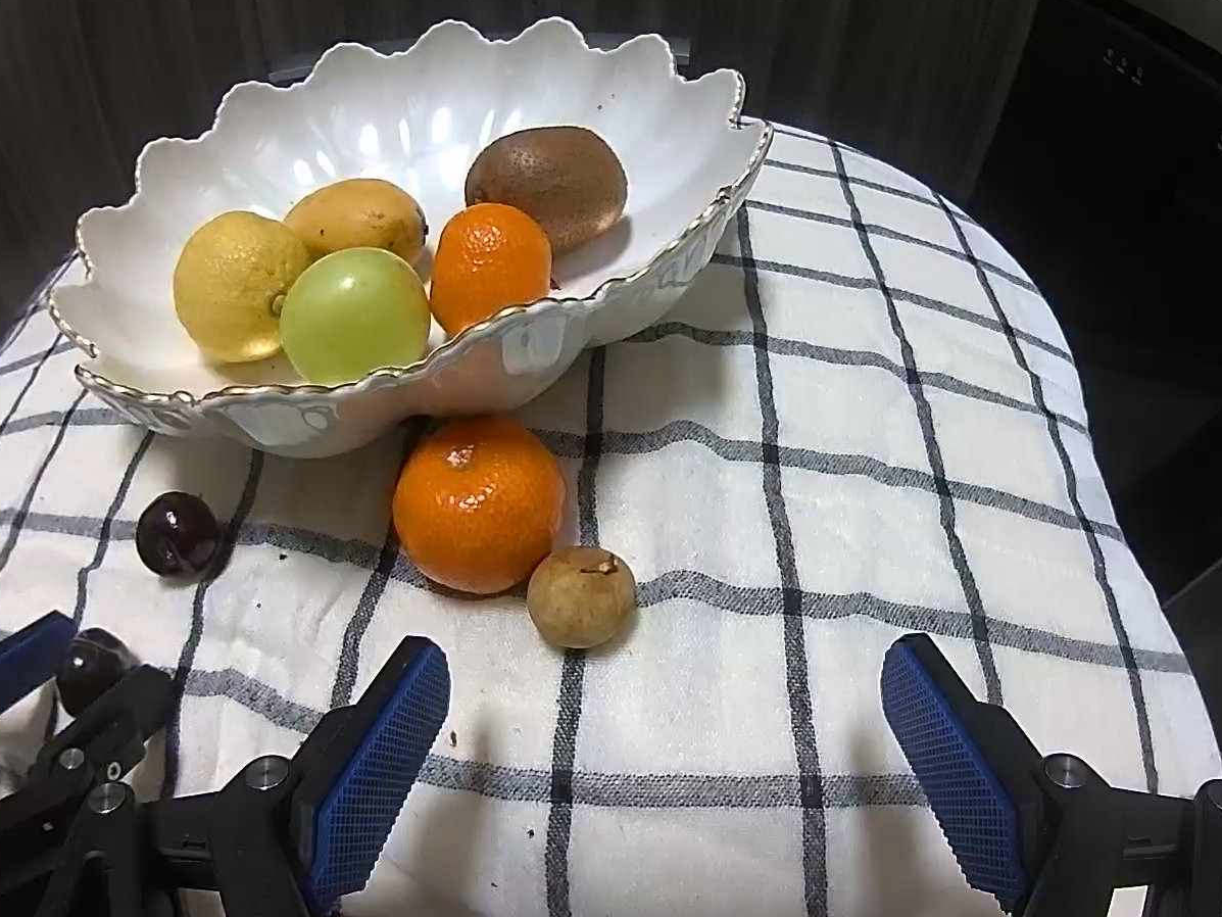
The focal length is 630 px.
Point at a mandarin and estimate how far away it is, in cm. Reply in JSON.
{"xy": [481, 490], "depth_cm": 14.6}
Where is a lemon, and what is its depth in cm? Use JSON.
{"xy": [237, 270], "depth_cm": 16.2}
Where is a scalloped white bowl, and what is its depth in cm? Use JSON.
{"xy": [412, 117], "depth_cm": 28.6}
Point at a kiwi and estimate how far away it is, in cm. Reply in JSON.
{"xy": [554, 173], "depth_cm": 20.5}
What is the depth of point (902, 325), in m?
0.25
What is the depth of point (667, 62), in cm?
25.5
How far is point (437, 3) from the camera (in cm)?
58.3
